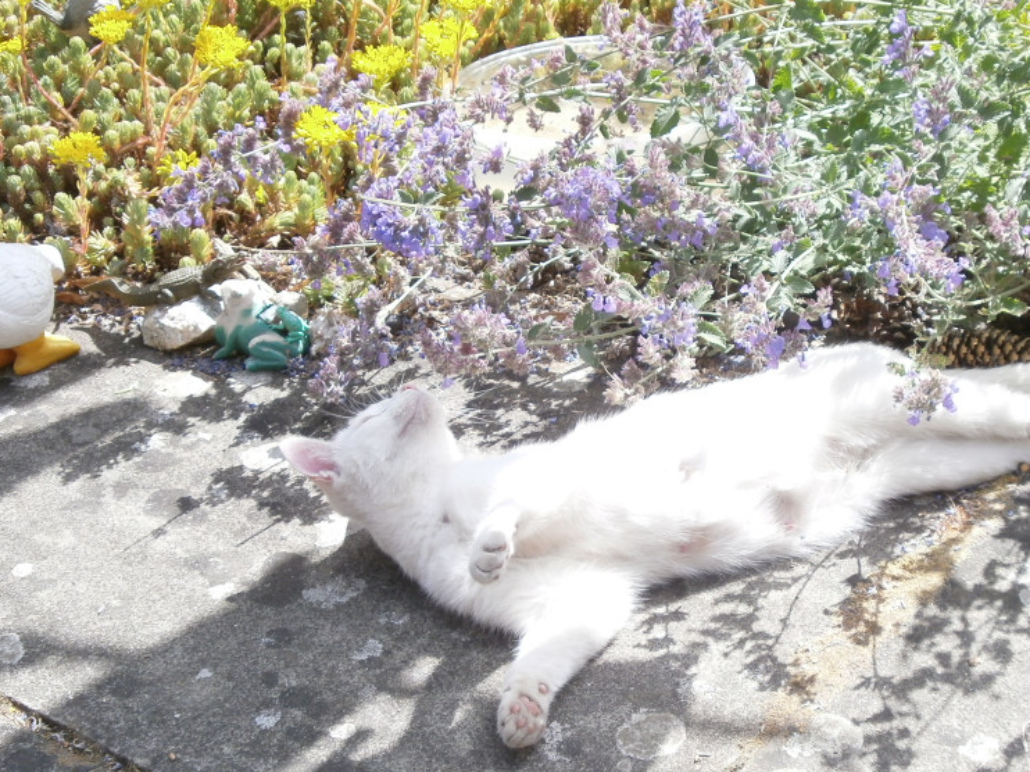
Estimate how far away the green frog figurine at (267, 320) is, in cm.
171.8
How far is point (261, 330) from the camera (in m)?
1.683
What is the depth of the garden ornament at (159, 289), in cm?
182.0
